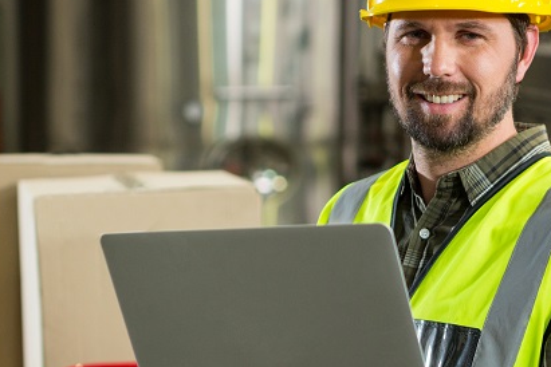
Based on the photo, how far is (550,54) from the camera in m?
5.45

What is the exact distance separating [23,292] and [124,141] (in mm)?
3591

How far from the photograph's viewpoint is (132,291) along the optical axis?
5.27 ft

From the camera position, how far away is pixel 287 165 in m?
6.78

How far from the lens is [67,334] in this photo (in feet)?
10.3

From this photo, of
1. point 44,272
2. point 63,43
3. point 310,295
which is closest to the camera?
point 310,295

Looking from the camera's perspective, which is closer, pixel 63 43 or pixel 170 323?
pixel 170 323

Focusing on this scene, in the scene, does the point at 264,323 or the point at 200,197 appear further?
the point at 200,197

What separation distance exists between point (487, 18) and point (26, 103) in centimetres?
590

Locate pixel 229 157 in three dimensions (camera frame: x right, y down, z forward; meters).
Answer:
(-0.22, -0.13, 6.75)

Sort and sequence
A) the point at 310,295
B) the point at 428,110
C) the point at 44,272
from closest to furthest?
the point at 310,295, the point at 428,110, the point at 44,272

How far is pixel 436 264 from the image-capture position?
180 cm

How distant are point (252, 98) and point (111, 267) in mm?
5148

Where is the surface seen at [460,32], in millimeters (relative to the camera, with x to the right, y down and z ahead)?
(241, -196, 1814)

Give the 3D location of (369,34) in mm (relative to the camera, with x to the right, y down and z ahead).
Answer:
(471, -753, 6987)

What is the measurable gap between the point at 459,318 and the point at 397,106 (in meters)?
0.31

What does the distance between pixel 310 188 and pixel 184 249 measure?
5.27 metres

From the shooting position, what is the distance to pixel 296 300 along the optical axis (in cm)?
154

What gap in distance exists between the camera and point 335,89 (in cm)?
689

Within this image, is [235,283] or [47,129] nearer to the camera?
[235,283]

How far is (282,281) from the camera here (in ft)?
5.04

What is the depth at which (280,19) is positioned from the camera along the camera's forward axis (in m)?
6.73

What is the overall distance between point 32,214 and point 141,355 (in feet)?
5.16
